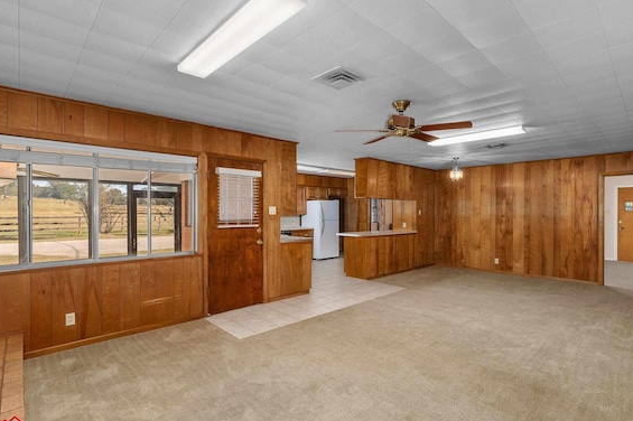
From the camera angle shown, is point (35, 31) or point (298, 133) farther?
point (298, 133)

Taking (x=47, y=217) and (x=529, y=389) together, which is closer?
(x=529, y=389)

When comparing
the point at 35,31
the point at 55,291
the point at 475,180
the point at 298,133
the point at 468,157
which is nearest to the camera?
the point at 35,31

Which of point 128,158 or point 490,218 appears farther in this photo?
point 490,218

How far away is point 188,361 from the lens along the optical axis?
2.96 m

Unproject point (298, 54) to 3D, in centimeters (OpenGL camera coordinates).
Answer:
(-13, 112, -237)

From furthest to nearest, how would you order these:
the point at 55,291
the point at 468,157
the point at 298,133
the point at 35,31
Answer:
the point at 468,157, the point at 298,133, the point at 55,291, the point at 35,31

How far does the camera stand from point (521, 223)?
6.96m

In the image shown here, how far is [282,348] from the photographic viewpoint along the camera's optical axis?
3201 mm

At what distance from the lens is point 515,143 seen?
5.14 meters

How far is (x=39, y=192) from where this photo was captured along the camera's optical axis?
3.25m

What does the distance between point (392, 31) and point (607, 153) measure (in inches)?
245

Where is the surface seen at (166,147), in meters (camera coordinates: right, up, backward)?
(-1.78, 0.75, -3.93)

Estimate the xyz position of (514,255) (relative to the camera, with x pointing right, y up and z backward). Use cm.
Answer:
(437, -100, -702)

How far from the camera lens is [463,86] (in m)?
2.92

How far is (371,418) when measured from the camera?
2101 millimetres

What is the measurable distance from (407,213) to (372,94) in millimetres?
5208

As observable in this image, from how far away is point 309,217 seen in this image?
929 cm

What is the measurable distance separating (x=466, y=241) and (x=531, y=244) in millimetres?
1373

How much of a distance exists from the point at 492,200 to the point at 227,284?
20.2ft

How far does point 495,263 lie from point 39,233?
7969 mm

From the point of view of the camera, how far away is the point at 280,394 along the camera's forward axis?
2.40 m

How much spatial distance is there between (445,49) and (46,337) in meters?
4.32
